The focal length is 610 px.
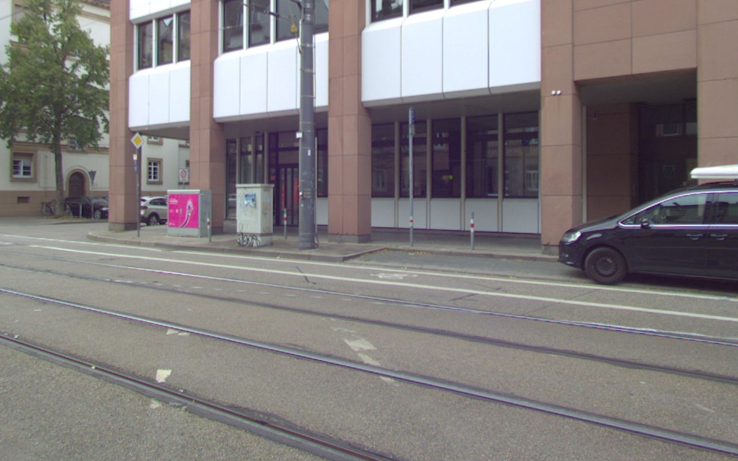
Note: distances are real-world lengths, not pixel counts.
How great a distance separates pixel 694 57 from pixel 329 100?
28.9 feet

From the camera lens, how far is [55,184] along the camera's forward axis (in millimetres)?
35211

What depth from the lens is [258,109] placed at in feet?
61.8

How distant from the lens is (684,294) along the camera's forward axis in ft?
33.1

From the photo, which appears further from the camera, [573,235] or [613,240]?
[573,235]

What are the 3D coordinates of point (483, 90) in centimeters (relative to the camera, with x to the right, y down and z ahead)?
(274, -328, 1491)

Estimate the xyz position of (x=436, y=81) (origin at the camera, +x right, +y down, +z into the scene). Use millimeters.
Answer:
(1705, -3660, 15464)

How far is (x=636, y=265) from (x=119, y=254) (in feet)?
40.4

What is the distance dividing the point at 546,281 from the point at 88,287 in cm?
804

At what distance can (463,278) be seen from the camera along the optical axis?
1186cm

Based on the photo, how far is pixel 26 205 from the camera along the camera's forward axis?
38.6 meters

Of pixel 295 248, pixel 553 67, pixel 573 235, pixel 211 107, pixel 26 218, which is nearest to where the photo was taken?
pixel 573 235

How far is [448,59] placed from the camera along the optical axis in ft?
50.1

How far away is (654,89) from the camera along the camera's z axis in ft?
48.1

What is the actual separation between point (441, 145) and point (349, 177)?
502 centimetres

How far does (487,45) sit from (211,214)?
33.8ft

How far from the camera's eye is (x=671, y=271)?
1062cm

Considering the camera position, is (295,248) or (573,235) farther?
(295,248)

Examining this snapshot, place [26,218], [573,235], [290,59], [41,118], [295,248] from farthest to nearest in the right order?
[26,218] → [41,118] → [290,59] → [295,248] → [573,235]

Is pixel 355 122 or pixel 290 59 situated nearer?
pixel 355 122

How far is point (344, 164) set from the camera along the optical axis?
669 inches

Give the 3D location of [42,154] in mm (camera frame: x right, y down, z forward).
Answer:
(-21939, -4920, 39167)

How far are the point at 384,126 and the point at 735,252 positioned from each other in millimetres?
12755
